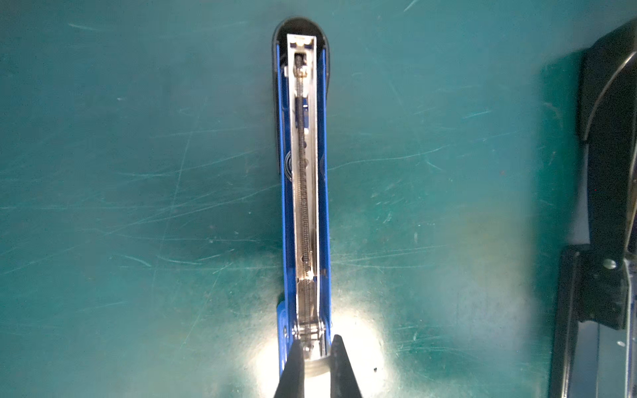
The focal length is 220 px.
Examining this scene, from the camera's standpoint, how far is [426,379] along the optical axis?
0.529 feet

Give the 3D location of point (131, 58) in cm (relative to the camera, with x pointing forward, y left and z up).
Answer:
(11.7, 9.5, 7.8)

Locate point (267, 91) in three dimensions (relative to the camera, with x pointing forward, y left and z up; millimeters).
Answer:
(128, 26, 67)

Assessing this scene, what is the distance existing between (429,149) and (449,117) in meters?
0.023

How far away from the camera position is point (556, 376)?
0.565ft

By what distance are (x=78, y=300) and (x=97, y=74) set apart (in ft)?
0.373

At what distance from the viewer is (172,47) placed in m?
0.119

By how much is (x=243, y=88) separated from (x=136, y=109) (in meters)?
0.057

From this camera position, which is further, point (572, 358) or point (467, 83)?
point (572, 358)

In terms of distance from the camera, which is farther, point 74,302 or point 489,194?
point 489,194

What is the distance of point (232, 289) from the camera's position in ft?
0.444

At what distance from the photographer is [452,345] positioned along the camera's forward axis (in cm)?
16.2

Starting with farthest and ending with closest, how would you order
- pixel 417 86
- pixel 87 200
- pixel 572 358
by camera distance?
pixel 572 358 > pixel 417 86 > pixel 87 200

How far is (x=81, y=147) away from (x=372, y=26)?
173 mm

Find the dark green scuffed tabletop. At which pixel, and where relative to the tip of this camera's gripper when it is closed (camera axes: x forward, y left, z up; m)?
[138, 172], offset (0.028, 0.095, 0.074)

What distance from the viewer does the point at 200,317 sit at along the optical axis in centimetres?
13.4

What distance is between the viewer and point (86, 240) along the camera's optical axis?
12.2 cm

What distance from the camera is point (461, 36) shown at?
141mm
